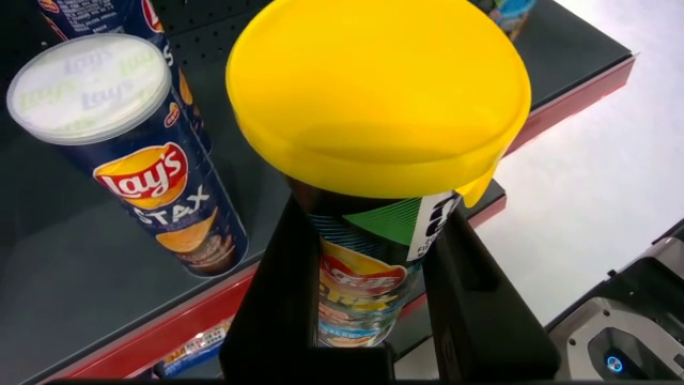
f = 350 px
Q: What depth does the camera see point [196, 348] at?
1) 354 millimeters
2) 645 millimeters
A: 2
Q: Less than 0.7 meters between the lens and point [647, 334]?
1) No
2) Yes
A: 2
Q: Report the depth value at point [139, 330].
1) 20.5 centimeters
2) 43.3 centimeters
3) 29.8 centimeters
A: 3
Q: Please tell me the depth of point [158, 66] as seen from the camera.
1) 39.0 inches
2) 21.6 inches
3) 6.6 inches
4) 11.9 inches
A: 3
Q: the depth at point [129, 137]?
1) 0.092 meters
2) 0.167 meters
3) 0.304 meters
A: 2
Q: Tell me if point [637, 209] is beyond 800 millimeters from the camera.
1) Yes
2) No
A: 1
